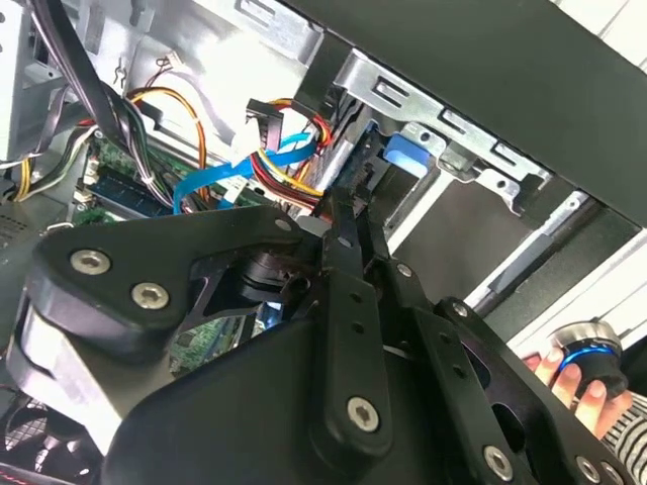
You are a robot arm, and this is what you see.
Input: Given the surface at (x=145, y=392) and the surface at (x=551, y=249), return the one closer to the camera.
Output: The surface at (x=145, y=392)
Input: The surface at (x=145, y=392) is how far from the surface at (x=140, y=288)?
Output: 1.7 cm
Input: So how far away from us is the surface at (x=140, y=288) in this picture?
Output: 7.0 cm
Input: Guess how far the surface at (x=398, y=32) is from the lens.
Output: 11.3 cm
